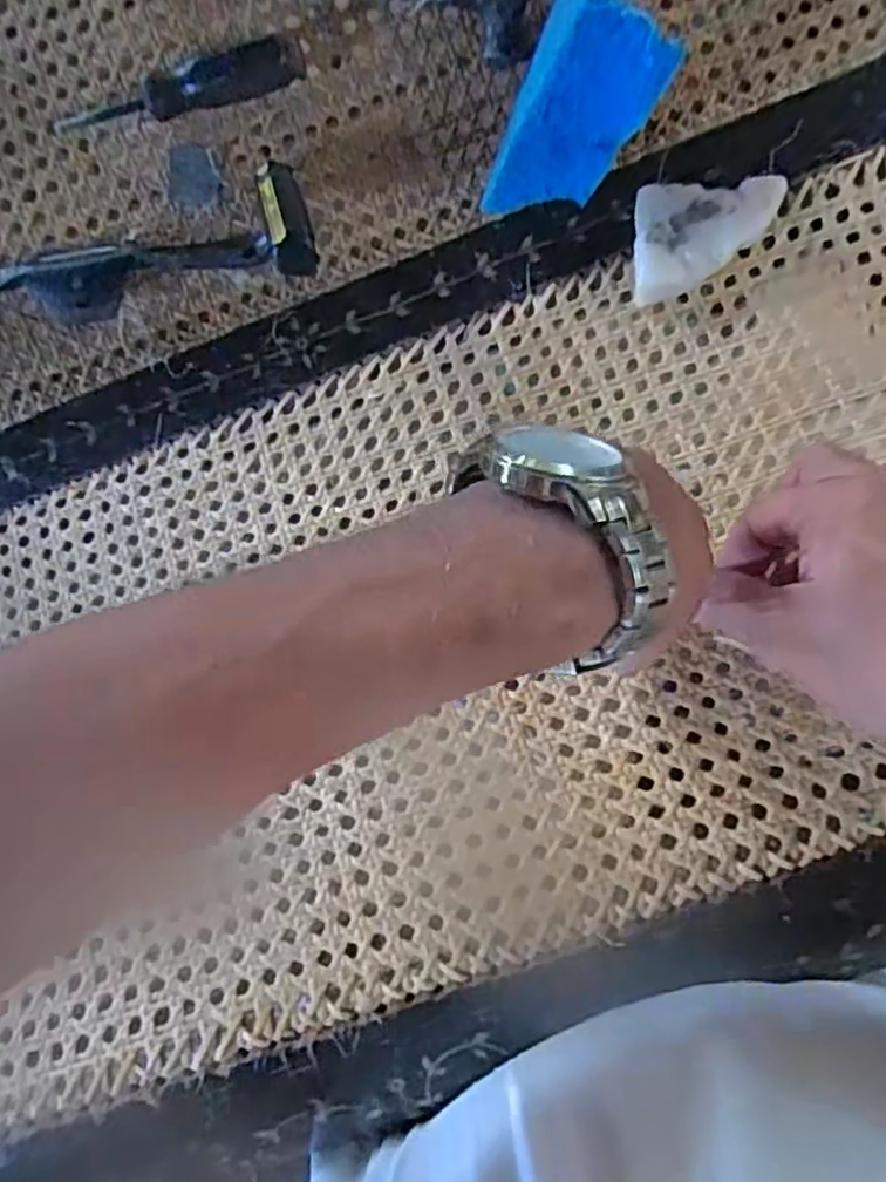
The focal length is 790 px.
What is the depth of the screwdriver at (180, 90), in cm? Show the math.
Edges: (54, 122), (302, 56)
Real size across the view: about 12.8 cm
Size in pixels = sqrt((302 - 54)^2 + (122 - 56)^2) = 257 px
Depth = focal length * real size / size in pixels = 790 * 12.8 / 257 = 39.3 cm
